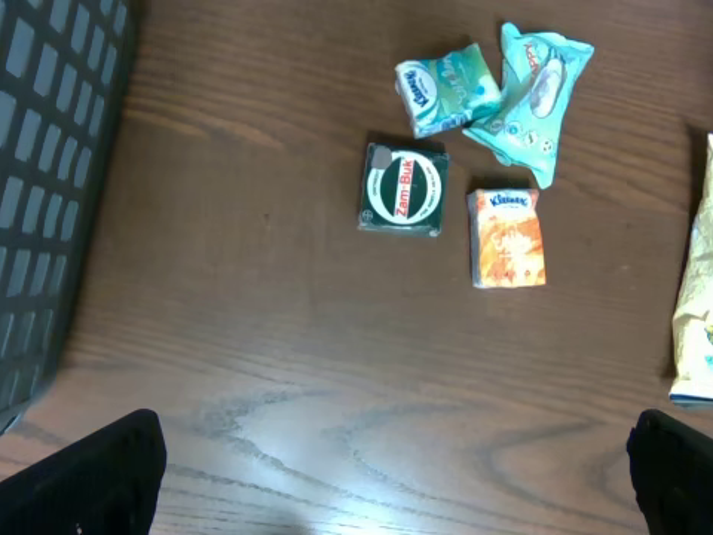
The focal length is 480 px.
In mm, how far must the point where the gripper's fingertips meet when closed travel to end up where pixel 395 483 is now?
305

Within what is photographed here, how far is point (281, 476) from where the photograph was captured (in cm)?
36.8

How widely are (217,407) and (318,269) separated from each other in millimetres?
129

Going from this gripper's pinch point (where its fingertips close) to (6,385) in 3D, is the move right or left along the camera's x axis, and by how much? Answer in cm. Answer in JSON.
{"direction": "left", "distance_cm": 20.8}

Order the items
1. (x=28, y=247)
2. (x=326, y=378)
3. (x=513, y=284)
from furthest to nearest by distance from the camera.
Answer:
1. (x=326, y=378)
2. (x=513, y=284)
3. (x=28, y=247)

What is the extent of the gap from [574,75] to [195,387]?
0.372m

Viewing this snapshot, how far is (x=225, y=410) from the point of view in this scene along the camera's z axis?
14.61 inches

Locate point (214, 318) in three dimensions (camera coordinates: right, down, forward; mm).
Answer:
(-107, 39, 375)

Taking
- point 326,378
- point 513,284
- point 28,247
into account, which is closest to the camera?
point 28,247

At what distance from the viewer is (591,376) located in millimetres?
375

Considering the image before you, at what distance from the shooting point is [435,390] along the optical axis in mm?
374

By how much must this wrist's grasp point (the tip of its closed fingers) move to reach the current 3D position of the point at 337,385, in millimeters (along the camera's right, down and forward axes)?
(-20, 57, 278)

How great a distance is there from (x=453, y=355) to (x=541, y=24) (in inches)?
11.33

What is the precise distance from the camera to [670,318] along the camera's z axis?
37.9cm

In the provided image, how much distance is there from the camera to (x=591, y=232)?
1.259 ft

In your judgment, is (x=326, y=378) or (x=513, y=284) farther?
(x=326, y=378)

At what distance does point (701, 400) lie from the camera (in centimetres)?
36.4

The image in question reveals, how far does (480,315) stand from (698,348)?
0.175 metres

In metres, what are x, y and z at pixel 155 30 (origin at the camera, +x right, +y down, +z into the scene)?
(-0.157, -0.186, 0.390)

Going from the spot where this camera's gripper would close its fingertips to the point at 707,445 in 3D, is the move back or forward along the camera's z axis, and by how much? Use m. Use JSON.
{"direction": "back", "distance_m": 0.024}

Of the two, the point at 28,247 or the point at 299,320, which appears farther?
the point at 299,320

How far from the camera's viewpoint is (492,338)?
14.83 inches

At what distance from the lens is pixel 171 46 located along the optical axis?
0.389 metres

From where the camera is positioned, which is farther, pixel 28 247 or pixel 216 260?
pixel 216 260

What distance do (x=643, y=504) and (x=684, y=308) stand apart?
35.5 centimetres

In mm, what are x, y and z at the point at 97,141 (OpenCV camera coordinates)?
(-176, -86, 342)

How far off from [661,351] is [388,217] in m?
0.252
